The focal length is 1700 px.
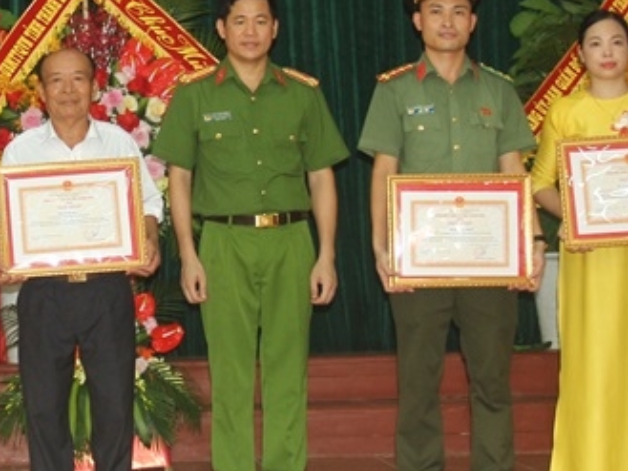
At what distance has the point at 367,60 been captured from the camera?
24.4ft

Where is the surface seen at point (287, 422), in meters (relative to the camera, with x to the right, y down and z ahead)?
(-0.07, 0.50, 4.62)

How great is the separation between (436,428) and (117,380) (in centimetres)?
88

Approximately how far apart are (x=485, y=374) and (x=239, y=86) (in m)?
1.03

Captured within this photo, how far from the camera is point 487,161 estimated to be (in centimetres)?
470

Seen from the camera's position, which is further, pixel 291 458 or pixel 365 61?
pixel 365 61

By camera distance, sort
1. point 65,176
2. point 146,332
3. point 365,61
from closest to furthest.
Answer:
point 65,176
point 146,332
point 365,61

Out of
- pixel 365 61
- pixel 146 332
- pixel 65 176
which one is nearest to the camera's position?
pixel 65 176

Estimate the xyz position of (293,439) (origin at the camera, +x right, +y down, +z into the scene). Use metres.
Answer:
(-0.06, 0.55, 4.62)

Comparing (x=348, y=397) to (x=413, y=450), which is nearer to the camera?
(x=413, y=450)

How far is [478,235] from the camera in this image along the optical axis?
458 cm

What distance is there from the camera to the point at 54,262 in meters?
4.43

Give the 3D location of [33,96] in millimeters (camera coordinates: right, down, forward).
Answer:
(-980, -486, 5903)

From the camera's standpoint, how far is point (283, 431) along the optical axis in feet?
15.2

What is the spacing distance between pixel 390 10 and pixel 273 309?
122 inches

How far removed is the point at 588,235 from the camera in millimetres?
4694

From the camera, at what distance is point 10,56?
585 cm

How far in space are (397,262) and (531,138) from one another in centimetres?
54

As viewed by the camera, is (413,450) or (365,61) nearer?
(413,450)

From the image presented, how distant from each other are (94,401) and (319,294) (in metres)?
0.67

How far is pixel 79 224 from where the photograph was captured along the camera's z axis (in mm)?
4460

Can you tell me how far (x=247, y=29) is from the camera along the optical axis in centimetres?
454

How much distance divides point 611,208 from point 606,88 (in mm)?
354
